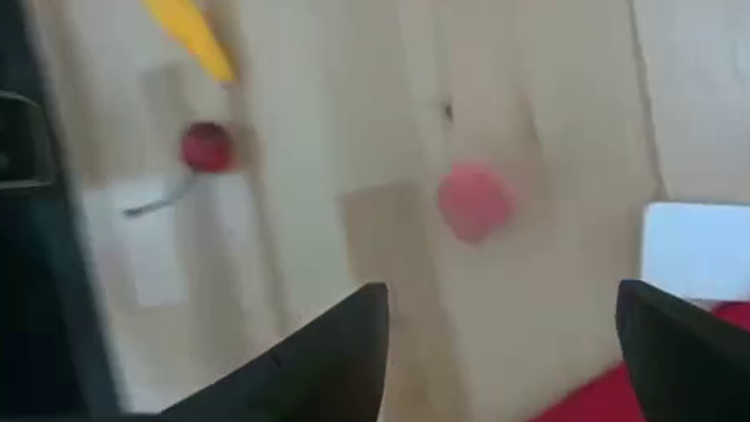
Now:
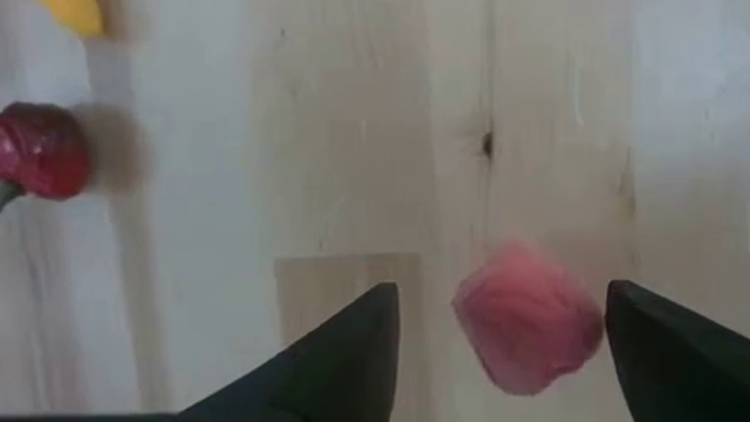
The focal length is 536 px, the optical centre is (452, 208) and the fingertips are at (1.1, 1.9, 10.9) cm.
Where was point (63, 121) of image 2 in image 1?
[218, 131]
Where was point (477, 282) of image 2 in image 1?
[446, 186]
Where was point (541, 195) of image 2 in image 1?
[481, 135]
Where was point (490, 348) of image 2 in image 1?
[455, 222]
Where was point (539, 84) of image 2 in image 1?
[473, 73]
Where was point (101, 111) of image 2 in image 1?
[235, 124]
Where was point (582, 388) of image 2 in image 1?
[511, 238]
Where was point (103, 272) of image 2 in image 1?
[243, 214]
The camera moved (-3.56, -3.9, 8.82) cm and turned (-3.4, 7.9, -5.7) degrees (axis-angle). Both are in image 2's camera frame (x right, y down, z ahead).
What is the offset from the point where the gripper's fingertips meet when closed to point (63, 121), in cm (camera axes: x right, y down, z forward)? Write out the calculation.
Same point in image 1: (218, 131)
Lens distortion: small
With the camera's turn undone = (218, 131) rotated by (3.4, -7.9, 5.7) degrees = (132, 62)
Shift in x = 132 - 63 = 69 px
Pixels from centre = 132 - 452 = -320 px
Depth = (focal length * move right - pixels from centre * move ahead) / shift = (536 * (-3.56) - (-320) * 8.82) / 69 = (-1908.16 - (-2822.4)) / 69 = 914.24 / 69 = 13.2 cm
Right of the camera = (x - centre x) * depth / focal length = (63 - 452) * 13.2 / 536 = -9.6 cm
Down from the camera = (y - centre y) * depth / focal length = (121 - 208) * 13.2 / 536 = -2.1 cm
Offset = (right, down, depth) - fingertips = (-9.6, -2.1, 13.2) - (1.1, 1.9, 10.9) = (-10.7, -4.0, 2.3) cm
If I closed now, would that point be between the fingertips? no
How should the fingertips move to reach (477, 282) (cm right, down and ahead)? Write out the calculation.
Same point in image 1: (446, 186)
Lens distortion: small
With the camera's turn undone = (446, 186) rotated by (3.4, -7.9, 5.7) degrees = (375, 149)
Shift in y = 149 - 282 = -133 px
Pixels from centre = 149 - 208 = -59 px
Depth = (focal length * move down - pixels from centre * move ahead) / shift = (536 * (-3.9) - (-59) * 8.82) / (-133) = (-2090.4 - (-520.38)) / (-133) = -1570.02 / (-133) = 11.8 cm
Right of the camera = (x - centre x) * depth / focal length = (477 - 452) * 11.8 / 536 = 0.6 cm
Down from the camera = (y - centre y) * depth / focal length = (282 - 208) * 11.8 / 536 = 1.6 cm
Offset = (right, down, depth) - fingertips = (0.6, 1.6, 11.8) - (1.1, 1.9, 10.9) = (-0.5, -0.3, 0.9) cm
If I closed now, would that point be between the fingertips? maybe
